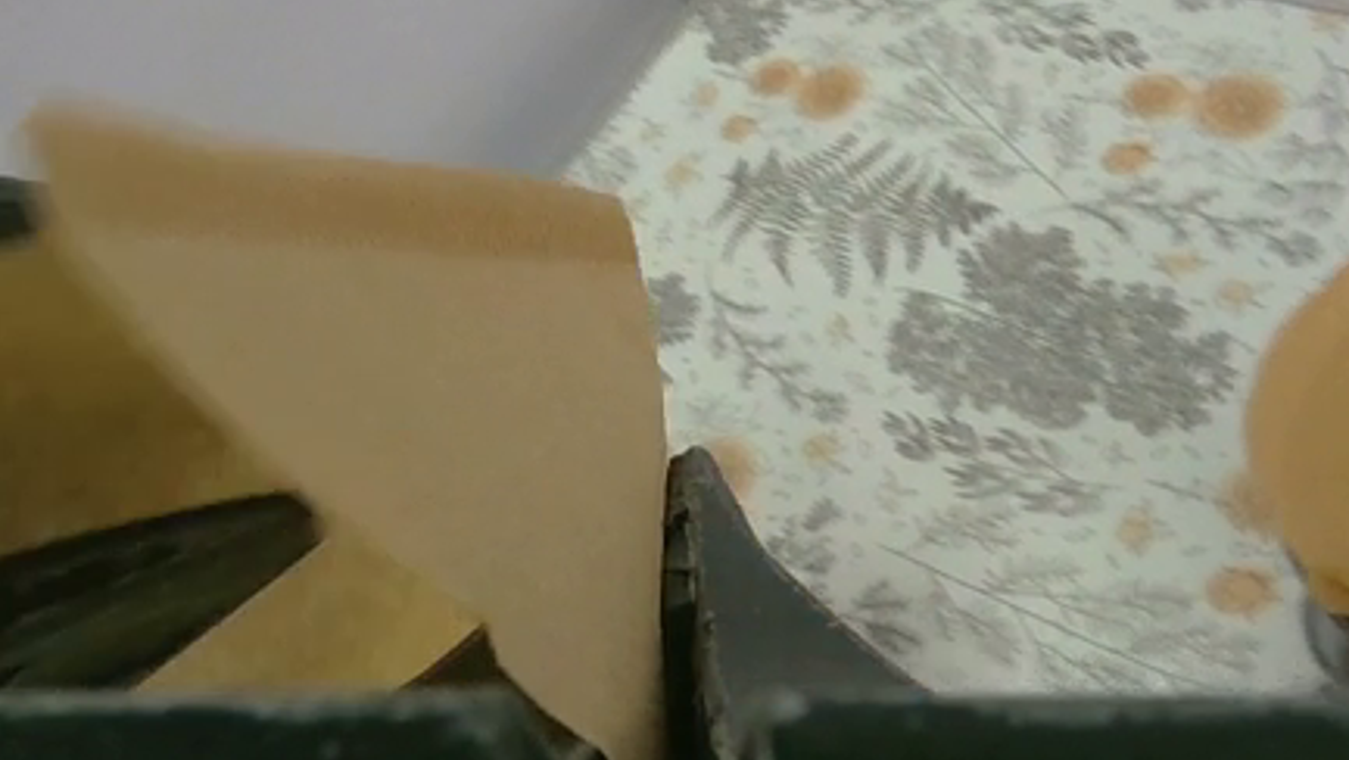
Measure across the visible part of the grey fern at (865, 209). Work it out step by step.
Actual span: about 12.5 cm
Edges: (726, 242), (957, 188)
Span in pixels = sqrt((957 - 726)^2 + (242 - 188)^2) = 237 px
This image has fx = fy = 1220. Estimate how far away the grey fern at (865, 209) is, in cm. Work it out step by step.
Depth = focal length * actual span / span in pixels = 1220 * 12.5 / 237 = 64.3 cm
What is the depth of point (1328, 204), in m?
0.532
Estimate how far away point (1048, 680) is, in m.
0.474
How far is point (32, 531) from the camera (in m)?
0.136
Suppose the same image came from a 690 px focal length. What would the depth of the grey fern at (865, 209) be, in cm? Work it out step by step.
Depth = focal length * actual span / span in pixels = 690 * 12.5 / 237 = 36.4 cm
